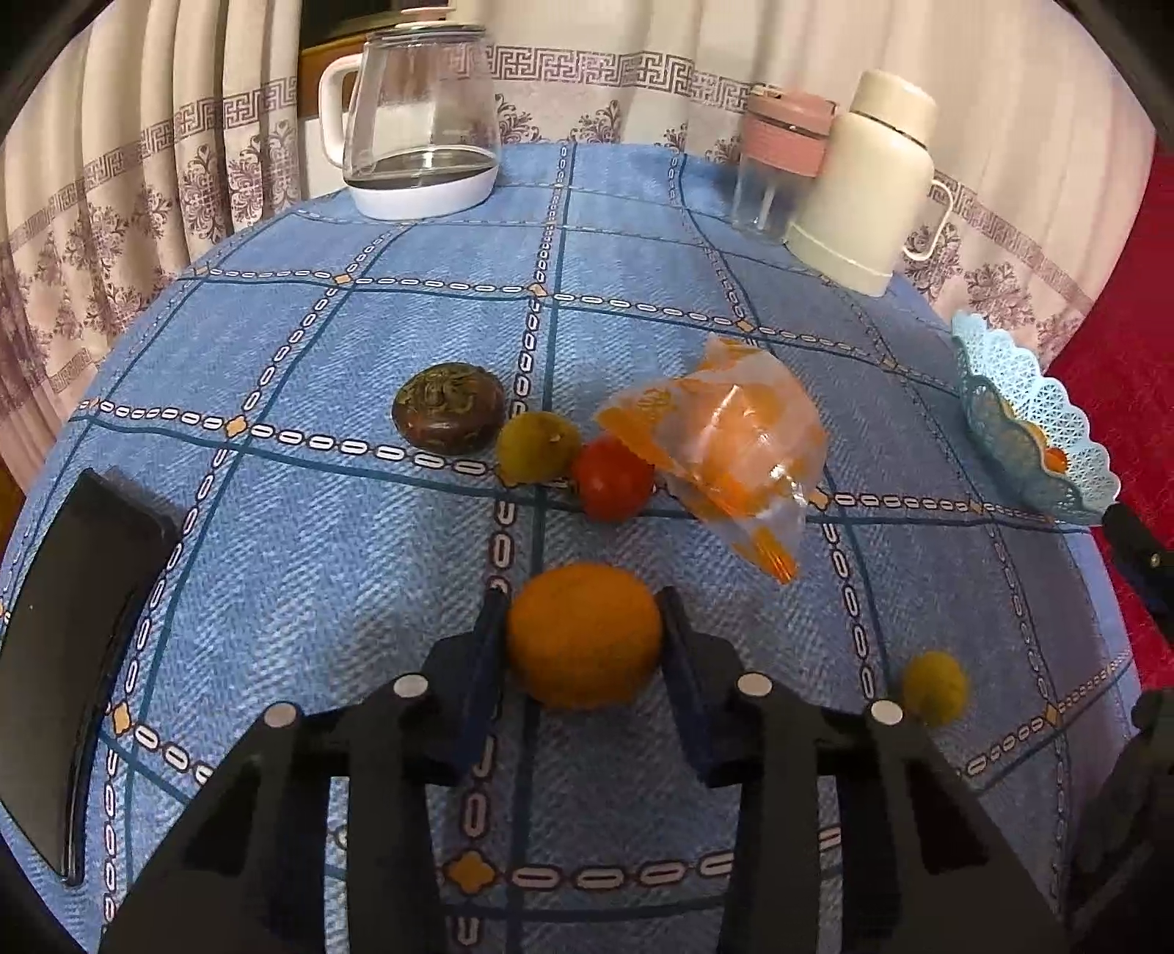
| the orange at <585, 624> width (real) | 4 cm |
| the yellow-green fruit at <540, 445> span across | 3 cm |
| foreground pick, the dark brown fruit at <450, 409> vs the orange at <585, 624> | the orange |
